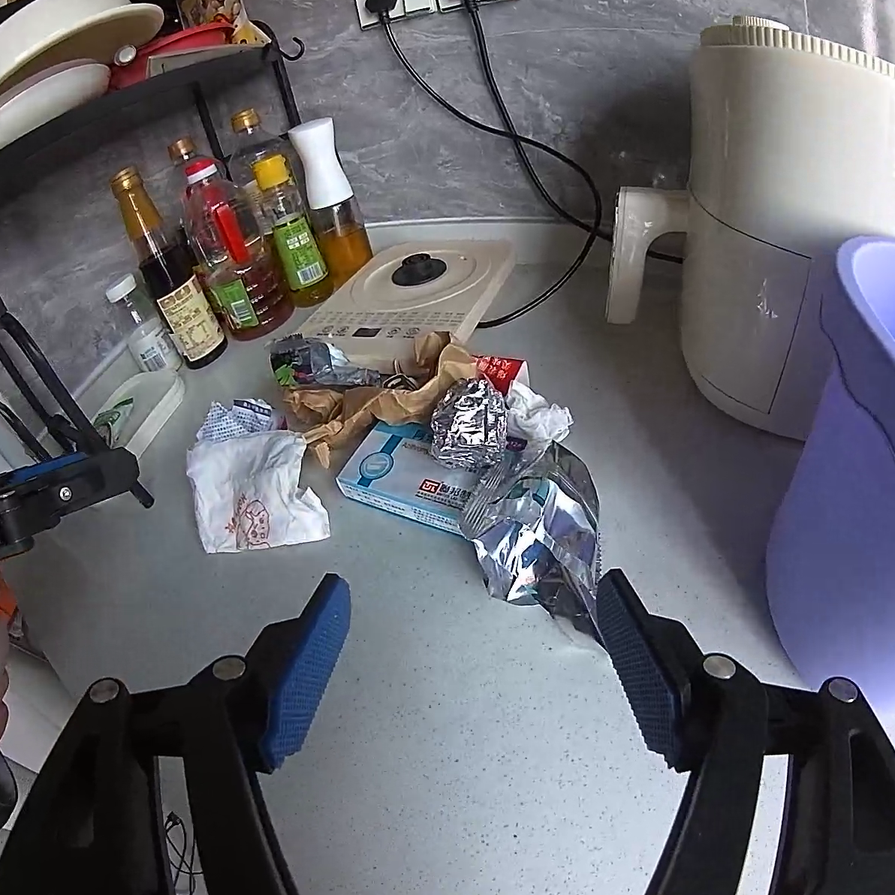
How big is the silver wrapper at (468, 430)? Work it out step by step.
True span: about 5.0 cm
Endpoints: (468, 380), (468, 469)
Span in pixels = 469 - 380 = 89 px
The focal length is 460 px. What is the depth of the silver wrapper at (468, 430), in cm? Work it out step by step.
Distance = focal length * true span / span in pixels = 460 * 5.0 / 89 = 25.8 cm
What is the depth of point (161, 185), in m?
0.417
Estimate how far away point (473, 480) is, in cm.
26.1
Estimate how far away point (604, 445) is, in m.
0.292
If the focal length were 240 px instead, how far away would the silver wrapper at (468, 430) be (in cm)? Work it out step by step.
Distance = focal length * true span / span in pixels = 240 * 5.0 / 89 = 13.5 cm
